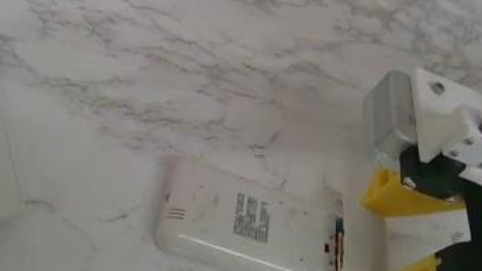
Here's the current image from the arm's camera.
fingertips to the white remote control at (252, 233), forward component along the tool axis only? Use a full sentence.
The remaining forward travel before the fingers are even with the white remote control at (252, 233) is 6.0 inches.
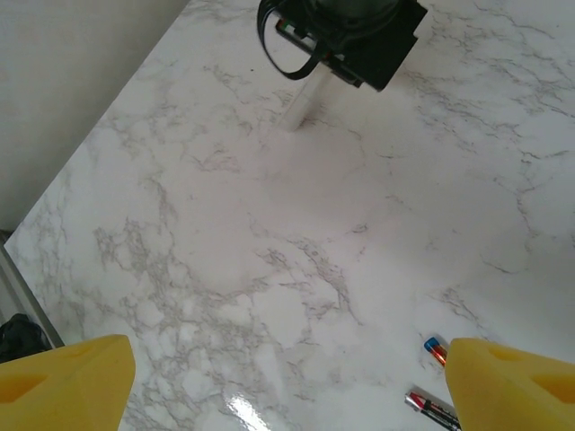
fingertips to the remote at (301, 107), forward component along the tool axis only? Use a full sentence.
The remaining forward travel before the fingers are even with the remote at (301, 107) is 12.2 inches.
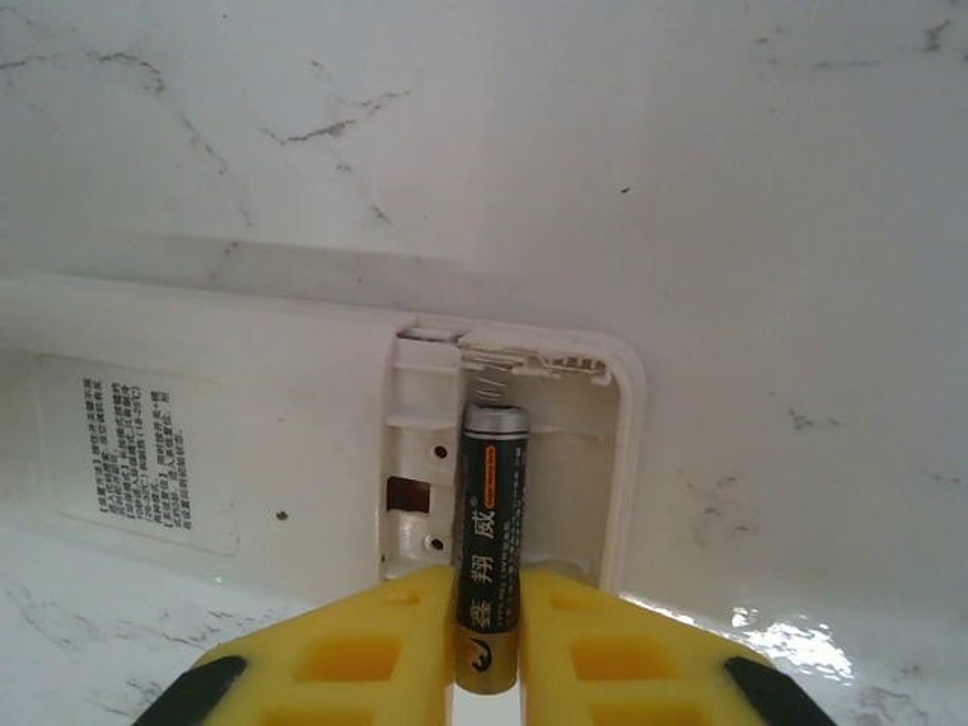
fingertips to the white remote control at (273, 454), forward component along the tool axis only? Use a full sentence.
The remaining forward travel before the fingers are even with the white remote control at (273, 454) is 0.4 inches.
